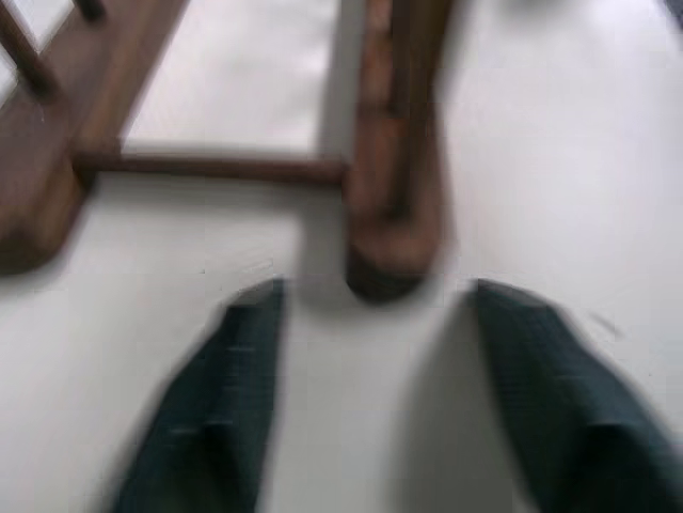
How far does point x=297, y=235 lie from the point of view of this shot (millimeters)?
110
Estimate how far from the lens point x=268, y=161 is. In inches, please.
4.5
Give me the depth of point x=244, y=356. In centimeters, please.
7.4
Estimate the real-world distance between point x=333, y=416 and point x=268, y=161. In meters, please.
0.068
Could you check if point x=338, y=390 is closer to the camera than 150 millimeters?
Yes.
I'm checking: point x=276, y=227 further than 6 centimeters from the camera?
Yes.
